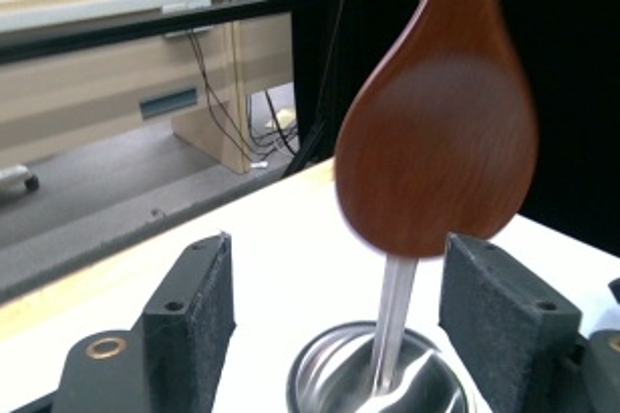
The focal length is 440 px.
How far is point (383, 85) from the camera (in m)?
0.18
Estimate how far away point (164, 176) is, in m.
2.08
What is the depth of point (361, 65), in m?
1.48
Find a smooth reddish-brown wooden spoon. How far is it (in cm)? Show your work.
Location: (435, 125)
Edges: (339, 132), (538, 132)
Size in pixels = 538 - 339 = 199 px
Real size ~ 8.4 cm
Depth = focal length * real size / size in pixels = 440 * 8.4 / 199 = 18.6 cm
